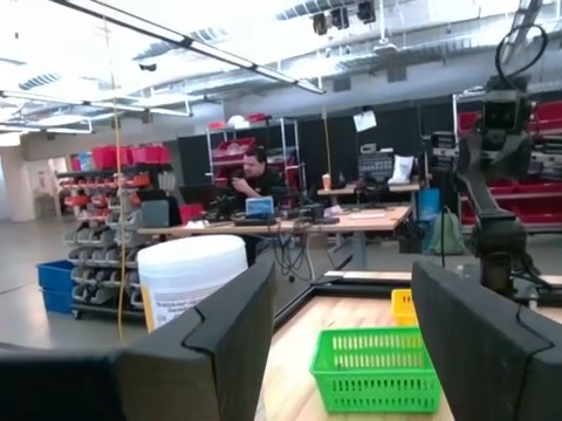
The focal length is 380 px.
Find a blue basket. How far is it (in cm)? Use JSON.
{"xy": [55, 280], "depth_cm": 333.5}
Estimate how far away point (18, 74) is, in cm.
439.7
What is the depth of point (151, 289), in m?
0.345
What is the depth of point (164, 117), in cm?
530.1
